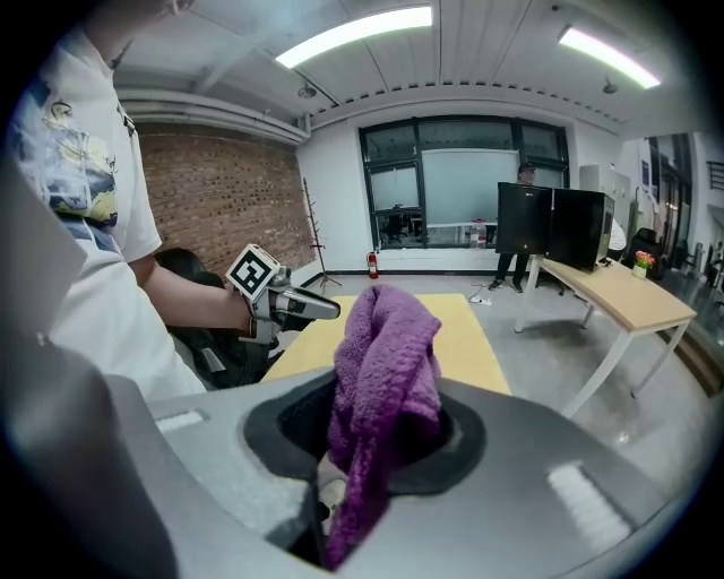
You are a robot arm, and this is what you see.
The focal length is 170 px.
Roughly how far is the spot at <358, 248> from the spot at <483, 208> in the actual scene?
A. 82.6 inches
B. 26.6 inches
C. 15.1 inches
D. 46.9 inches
A.
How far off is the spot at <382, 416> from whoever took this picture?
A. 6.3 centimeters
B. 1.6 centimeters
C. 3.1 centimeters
A.
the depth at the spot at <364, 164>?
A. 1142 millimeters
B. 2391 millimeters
B.
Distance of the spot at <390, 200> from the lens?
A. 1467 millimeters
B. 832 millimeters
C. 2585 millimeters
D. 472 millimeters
C.
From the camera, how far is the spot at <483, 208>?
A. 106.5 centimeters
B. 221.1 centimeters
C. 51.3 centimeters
B.
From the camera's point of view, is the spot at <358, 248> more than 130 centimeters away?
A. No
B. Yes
B.
